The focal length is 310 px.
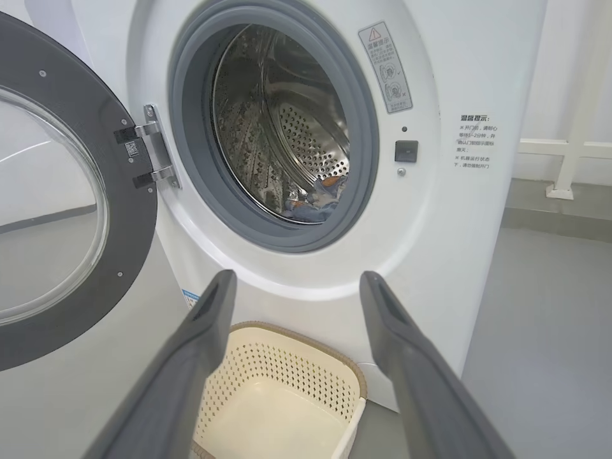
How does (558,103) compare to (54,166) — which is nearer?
(54,166)

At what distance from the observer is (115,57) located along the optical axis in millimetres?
469

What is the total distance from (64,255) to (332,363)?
0.46 metres

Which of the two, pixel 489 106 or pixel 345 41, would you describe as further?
pixel 345 41

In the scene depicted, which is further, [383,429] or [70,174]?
[383,429]

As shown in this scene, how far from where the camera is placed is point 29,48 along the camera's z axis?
1.253 ft

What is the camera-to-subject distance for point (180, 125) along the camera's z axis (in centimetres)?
49.3

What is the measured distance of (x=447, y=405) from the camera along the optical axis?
0.06 meters

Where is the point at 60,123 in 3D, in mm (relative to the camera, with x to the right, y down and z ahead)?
(-340, -148, 418)

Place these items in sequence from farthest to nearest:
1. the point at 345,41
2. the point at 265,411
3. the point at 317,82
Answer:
1. the point at 317,82
2. the point at 265,411
3. the point at 345,41

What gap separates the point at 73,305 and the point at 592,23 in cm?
142.3

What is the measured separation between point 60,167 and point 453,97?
1.628ft

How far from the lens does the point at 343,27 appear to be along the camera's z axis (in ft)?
1.05

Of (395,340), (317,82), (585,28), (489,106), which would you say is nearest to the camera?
(395,340)

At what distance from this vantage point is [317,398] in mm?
568

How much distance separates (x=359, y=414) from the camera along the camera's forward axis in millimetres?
399

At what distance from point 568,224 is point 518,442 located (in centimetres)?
76.5

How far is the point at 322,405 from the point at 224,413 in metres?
0.19

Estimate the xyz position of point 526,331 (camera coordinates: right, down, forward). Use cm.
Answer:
(48.9, 22.7, 69.2)

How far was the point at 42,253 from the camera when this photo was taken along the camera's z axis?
0.43 metres

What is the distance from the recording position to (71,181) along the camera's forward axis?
1.436ft

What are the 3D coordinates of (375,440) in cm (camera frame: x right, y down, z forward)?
(11.9, 36.1, 51.0)

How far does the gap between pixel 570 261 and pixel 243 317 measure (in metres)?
0.92
